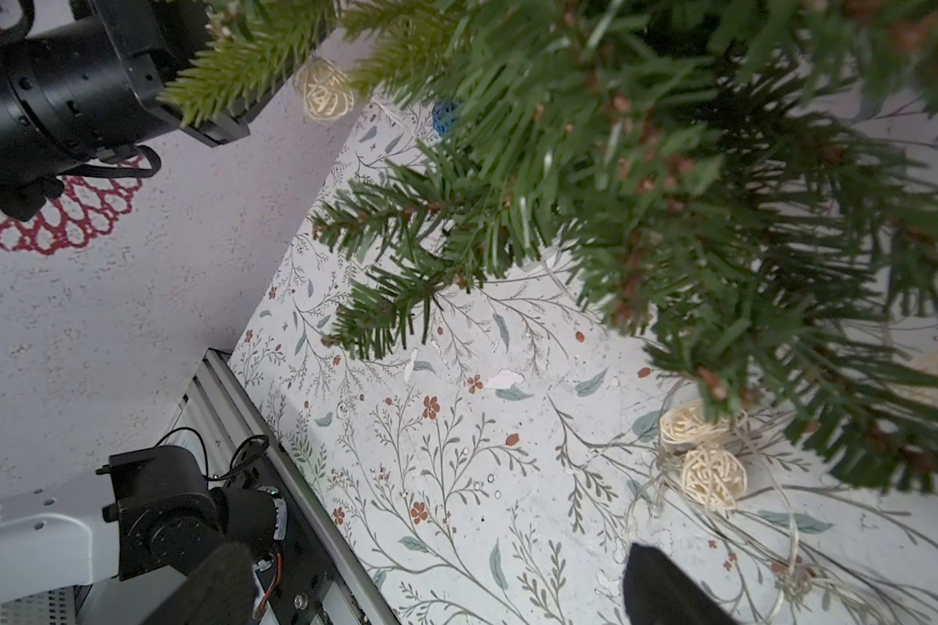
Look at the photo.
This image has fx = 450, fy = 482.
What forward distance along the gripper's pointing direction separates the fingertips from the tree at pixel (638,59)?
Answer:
Something like 35 millimeters.
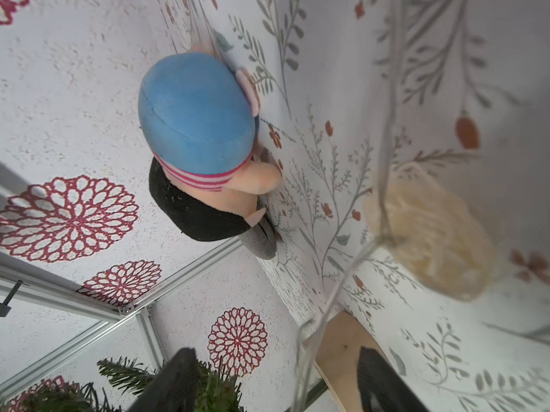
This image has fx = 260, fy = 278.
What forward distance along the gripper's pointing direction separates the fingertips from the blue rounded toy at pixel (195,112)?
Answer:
Something like 109 millimeters.
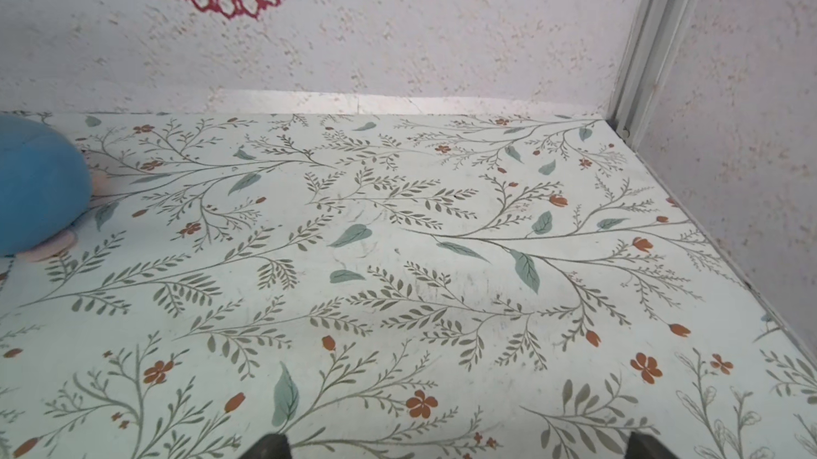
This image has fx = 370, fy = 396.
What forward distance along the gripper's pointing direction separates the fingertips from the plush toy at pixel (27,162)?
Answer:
Something like 158 millimeters.
